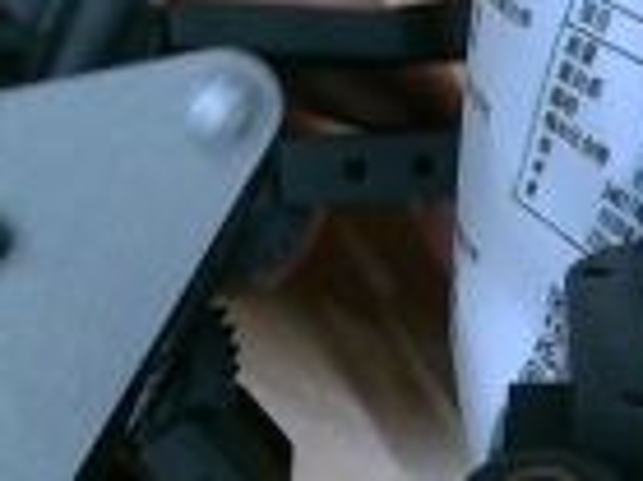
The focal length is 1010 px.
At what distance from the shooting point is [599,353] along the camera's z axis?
0.085m

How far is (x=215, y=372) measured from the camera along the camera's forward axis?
6.36 inches

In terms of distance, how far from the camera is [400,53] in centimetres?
15.3

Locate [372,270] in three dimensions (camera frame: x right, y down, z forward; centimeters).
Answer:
(1.3, 0.7, 25.2)

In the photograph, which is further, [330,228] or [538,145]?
[330,228]

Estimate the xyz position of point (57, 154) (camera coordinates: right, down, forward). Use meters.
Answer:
(-0.027, -0.009, 0.120)

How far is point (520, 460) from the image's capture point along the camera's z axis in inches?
2.94

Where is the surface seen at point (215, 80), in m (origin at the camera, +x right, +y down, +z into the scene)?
(-0.012, -0.019, 0.127)

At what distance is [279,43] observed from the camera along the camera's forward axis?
5.92 inches

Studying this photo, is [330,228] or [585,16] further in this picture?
[330,228]

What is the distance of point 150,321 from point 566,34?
0.060 meters

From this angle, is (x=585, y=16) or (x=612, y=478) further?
(x=585, y=16)

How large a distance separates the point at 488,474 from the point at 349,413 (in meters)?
0.182

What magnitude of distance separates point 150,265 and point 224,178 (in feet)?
0.045

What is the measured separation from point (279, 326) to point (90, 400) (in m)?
0.134

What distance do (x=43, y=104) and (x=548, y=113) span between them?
0.055 metres

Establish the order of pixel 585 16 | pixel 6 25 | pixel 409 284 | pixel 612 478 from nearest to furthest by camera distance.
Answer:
pixel 612 478
pixel 585 16
pixel 6 25
pixel 409 284

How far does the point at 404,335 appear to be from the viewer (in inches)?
9.81

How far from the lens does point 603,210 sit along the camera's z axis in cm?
11.4

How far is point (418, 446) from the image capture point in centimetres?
24.7

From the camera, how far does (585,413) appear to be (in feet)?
0.253

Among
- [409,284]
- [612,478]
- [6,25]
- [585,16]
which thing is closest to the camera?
[612,478]
